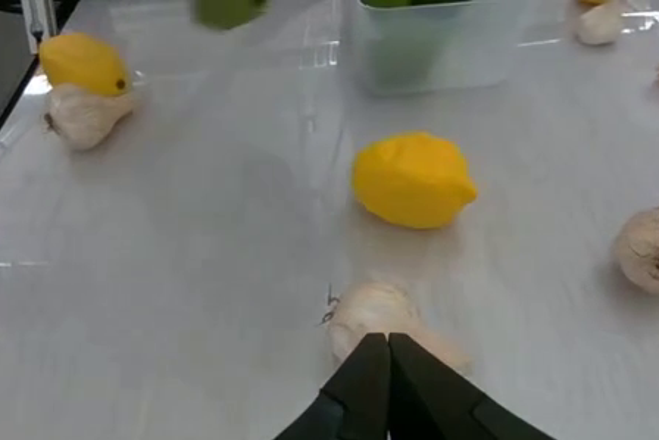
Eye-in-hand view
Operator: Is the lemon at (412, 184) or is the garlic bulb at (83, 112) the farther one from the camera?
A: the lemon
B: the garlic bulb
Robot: B
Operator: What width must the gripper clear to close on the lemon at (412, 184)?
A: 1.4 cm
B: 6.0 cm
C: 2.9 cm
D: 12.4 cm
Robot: B
